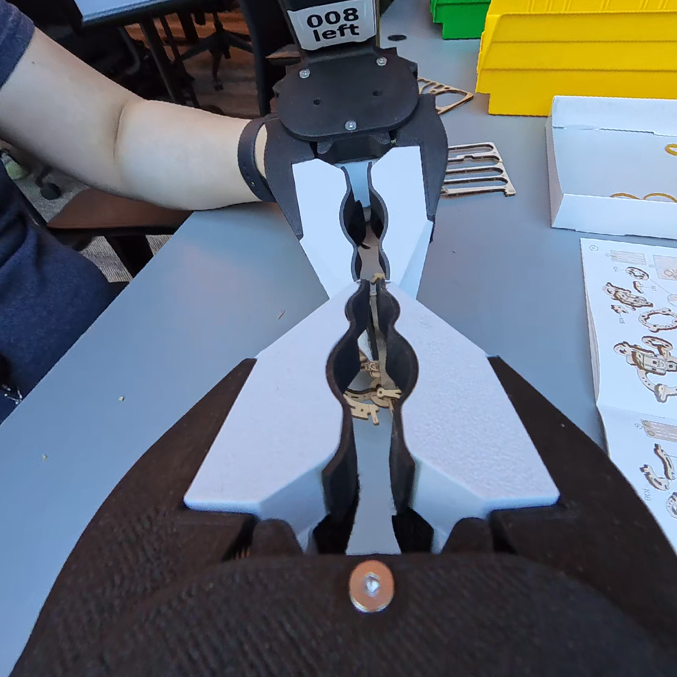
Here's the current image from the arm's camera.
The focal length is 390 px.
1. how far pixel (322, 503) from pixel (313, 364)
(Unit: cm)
3
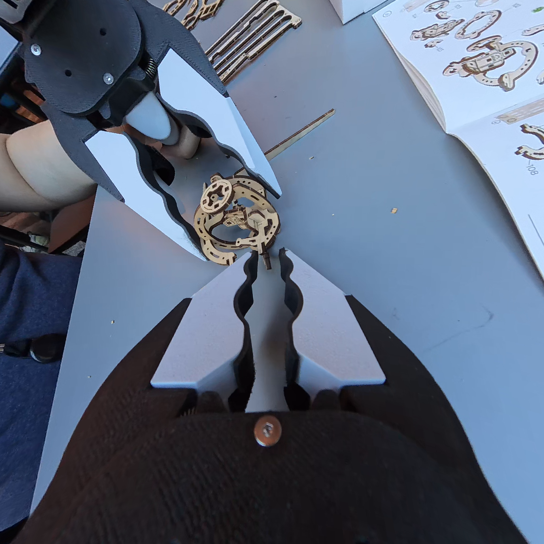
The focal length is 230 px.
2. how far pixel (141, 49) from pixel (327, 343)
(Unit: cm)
18
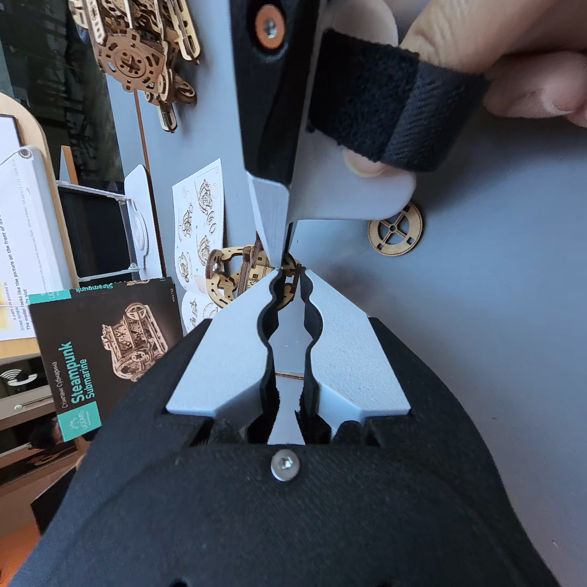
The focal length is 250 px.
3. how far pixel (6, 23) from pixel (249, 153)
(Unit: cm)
548
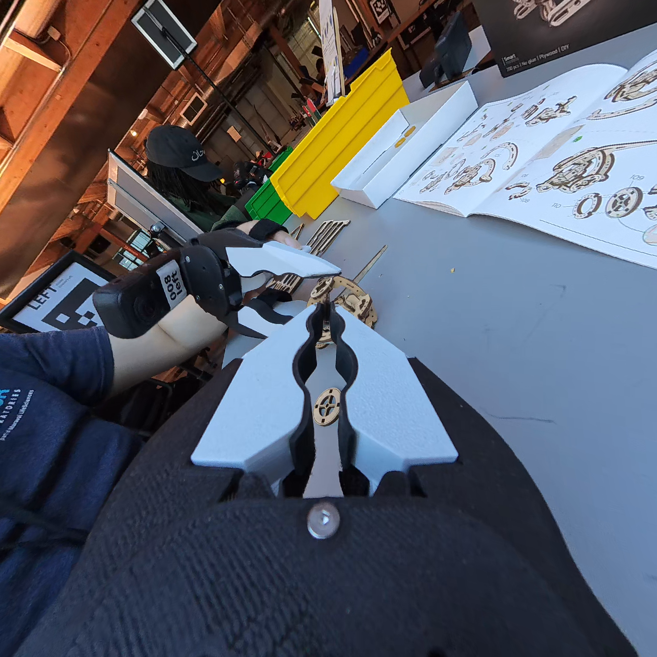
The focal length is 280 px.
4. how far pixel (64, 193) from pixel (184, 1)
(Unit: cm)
308
